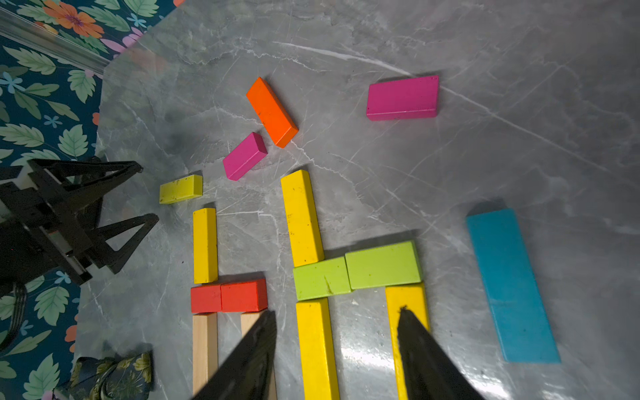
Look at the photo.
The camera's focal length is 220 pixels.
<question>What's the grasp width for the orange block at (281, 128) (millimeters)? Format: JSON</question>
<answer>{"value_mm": 32}</answer>
